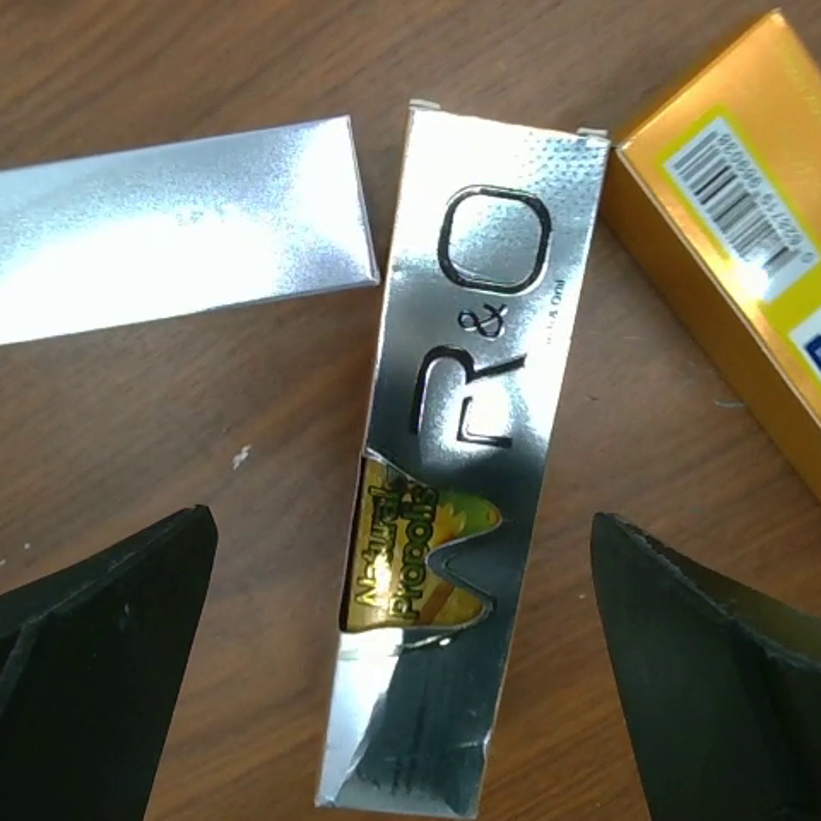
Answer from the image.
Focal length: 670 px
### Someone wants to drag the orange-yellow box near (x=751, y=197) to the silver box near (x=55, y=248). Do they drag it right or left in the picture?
Left

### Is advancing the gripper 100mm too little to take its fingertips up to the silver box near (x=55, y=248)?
Nope

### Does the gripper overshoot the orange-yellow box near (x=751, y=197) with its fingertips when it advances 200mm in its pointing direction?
Yep

